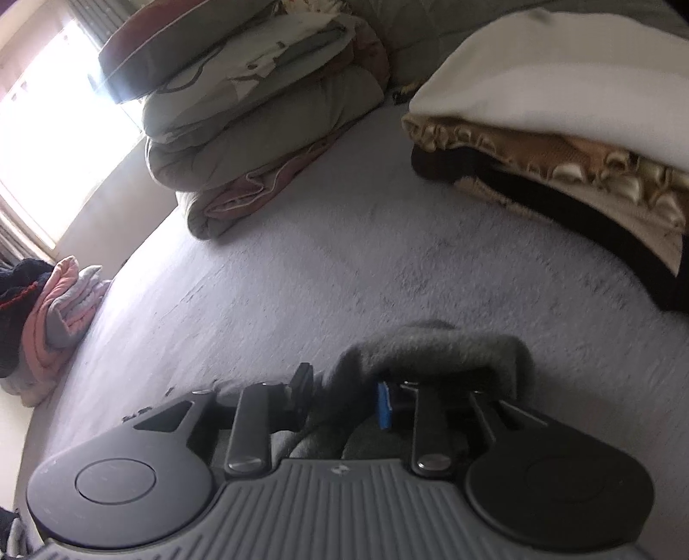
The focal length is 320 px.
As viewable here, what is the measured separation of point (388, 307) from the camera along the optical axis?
0.710ft

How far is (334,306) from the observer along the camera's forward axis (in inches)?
9.82

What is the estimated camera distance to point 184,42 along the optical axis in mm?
331

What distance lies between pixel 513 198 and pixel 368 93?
481 millimetres

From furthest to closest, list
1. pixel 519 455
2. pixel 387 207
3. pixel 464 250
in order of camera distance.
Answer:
pixel 387 207
pixel 464 250
pixel 519 455

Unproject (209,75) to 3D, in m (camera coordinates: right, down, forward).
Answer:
(-0.203, -0.335, 0.383)

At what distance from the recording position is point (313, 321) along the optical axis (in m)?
0.252

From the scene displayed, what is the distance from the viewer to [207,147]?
45.9cm

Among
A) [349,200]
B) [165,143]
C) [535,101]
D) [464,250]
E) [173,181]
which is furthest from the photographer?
[173,181]

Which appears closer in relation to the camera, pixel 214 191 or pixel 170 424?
pixel 170 424

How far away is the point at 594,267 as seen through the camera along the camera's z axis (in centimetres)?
14.1

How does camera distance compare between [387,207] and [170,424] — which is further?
[387,207]

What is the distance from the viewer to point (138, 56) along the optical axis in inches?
11.64

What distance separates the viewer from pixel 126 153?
185.2 cm

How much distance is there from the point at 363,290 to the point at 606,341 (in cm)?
17.1

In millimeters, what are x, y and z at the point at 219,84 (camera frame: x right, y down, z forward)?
(-184, -316, 389)

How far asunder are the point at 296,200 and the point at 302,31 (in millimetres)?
303

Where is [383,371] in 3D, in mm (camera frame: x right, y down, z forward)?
(17, 31, 122)

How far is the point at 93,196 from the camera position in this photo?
5.985ft

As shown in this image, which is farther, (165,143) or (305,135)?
(305,135)

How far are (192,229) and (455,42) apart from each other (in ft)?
1.867

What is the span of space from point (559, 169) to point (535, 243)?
56 millimetres

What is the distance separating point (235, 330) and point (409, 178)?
0.235 m
